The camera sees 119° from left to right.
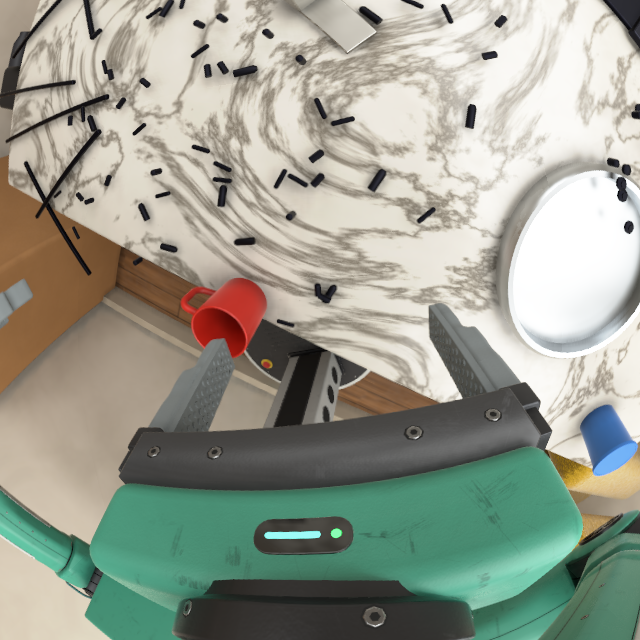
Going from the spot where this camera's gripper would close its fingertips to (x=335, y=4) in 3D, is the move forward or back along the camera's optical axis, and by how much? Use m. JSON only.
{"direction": "forward", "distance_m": 0.071}

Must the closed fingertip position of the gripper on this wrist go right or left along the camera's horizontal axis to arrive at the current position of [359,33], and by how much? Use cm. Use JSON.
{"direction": "right", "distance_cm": 4.4}

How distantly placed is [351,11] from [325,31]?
0.044m

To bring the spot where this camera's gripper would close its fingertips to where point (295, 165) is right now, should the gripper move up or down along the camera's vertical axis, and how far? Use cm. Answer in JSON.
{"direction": "up", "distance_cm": 21.4}

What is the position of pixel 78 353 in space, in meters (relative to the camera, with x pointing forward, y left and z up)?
(1.221, 1.222, -0.170)

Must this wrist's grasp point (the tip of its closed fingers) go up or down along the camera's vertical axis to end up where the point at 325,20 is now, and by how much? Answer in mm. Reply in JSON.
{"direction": "up", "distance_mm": 376}

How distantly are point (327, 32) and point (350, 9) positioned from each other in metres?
0.045

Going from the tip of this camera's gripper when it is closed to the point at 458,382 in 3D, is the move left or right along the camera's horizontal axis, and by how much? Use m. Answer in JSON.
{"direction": "right", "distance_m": 0.055}

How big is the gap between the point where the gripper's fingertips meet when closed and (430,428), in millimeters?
101

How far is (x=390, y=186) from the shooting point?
0.367 metres

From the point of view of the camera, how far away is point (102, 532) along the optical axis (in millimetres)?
48

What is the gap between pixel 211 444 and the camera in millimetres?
75

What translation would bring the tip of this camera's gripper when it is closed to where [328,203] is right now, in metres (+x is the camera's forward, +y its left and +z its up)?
(0.230, -0.008, 0.166)

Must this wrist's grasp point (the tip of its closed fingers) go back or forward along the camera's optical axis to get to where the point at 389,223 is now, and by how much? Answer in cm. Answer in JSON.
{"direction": "forward", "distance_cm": 23.0}

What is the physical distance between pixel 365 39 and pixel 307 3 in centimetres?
8.9

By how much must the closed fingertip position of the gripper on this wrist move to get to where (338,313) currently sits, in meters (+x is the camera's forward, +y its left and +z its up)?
(0.321, -0.026, 0.020)

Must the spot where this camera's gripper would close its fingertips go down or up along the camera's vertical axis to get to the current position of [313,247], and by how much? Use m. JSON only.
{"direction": "up", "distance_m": 0.113}

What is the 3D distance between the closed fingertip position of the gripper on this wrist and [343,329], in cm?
33.7

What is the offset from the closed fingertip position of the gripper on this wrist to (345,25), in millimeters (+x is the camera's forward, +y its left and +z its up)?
(87, -27, 367)

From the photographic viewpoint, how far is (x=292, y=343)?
1.170 meters
